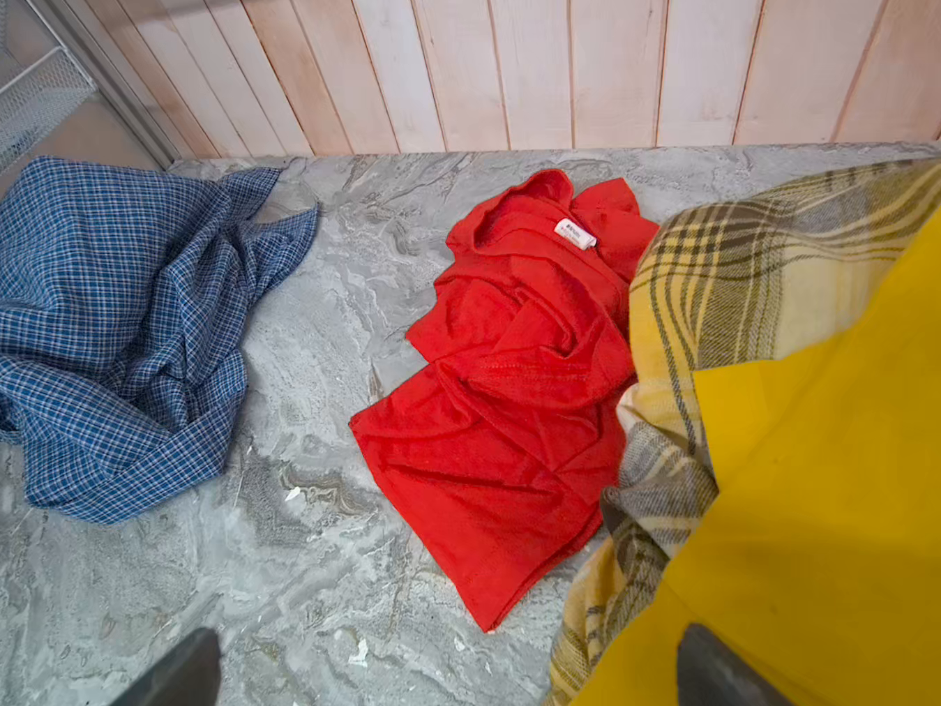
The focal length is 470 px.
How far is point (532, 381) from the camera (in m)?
0.289
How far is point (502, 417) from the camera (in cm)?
30.8
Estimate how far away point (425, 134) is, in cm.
53.3
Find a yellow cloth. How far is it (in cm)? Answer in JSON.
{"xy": [913, 560], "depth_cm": 12.2}
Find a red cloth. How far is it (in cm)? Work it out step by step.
Pixel: (490, 444)
Endpoints: (432, 553), (626, 185)
Apparent size = sqrt((626 - 432)^2 + (553 - 185)^2) = 416 px
Actual size ≈ 29.1 cm
Distance = focal length * actual size / apparent size = 470 * 29.1 / 416 = 32.9 cm
